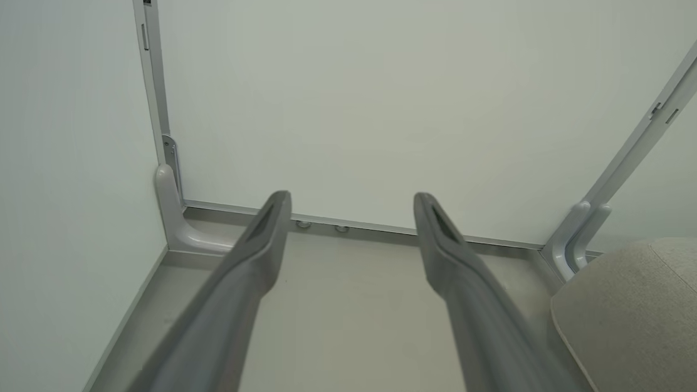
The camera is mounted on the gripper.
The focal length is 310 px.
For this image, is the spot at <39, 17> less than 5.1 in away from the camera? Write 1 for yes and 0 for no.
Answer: 0
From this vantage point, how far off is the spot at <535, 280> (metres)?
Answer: 0.823 m
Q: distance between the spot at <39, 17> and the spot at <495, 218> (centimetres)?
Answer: 84.1 cm
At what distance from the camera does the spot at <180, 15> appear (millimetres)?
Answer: 455 mm
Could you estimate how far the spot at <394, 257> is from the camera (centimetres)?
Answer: 78.7 cm
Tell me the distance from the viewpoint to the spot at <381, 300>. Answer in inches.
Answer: 26.5 in
